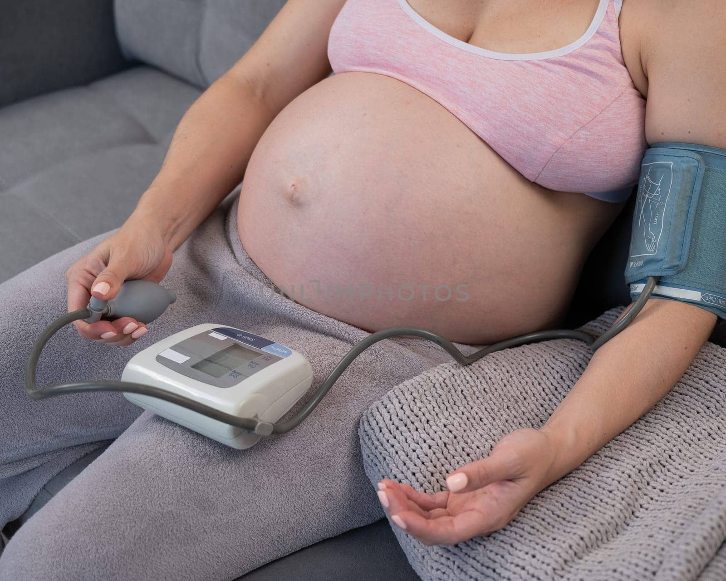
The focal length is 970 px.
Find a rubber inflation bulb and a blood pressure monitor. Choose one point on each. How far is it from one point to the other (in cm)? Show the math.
Rubber inflation bulb: at (140, 301), depth: about 77.7 cm
Blood pressure monitor: at (220, 378), depth: about 72.0 cm
Gap in the image plane: about 9.2 cm
Depth gap = 77.7 - 72.0 = 5.7 cm
Straight-line distance = sqrt(gap in the image plane^2 + depth gap^2) = sqrt(9.2^2 + 5.7^2) = 10.8 cm
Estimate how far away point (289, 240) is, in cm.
82.9
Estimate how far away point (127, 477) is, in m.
0.712
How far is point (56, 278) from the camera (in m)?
0.845
